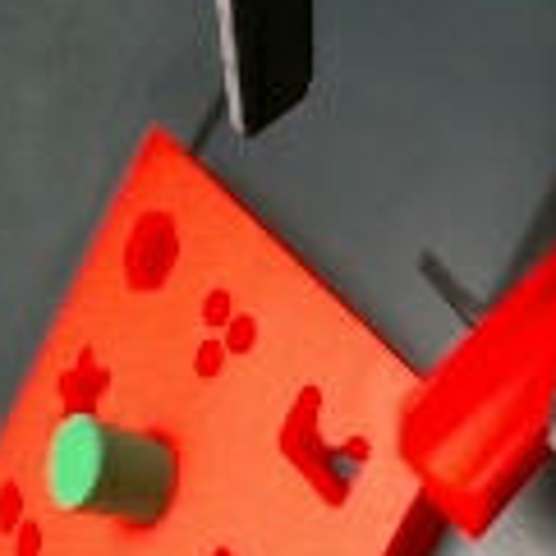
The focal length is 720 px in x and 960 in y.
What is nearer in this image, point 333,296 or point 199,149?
point 333,296

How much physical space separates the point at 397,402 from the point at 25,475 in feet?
0.758

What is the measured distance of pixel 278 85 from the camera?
159mm

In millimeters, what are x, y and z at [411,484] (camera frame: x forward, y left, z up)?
(293, -56, -65)

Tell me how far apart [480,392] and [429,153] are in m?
0.159

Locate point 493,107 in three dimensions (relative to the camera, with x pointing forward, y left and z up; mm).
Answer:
(371, -112, 66)

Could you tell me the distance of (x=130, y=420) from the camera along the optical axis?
388mm

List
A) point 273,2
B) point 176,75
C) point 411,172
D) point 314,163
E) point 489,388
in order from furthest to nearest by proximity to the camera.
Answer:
point 176,75 → point 314,163 → point 411,172 → point 489,388 → point 273,2

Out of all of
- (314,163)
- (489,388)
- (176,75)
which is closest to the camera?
(489,388)

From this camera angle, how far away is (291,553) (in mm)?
316

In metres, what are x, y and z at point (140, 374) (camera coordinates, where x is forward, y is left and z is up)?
(0.391, 0.072, -0.039)

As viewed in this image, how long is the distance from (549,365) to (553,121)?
134mm

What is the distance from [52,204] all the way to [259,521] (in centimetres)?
22.5

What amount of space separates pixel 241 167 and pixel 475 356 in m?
0.238

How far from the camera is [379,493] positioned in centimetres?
30.0

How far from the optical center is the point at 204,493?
1.150 feet

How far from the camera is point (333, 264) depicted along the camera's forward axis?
0.401 m

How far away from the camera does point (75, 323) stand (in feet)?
1.402

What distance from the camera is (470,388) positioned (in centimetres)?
24.7

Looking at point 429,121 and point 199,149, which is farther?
point 199,149

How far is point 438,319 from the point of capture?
358 millimetres

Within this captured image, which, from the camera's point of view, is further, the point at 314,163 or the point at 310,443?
the point at 314,163

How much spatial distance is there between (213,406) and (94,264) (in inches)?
4.53
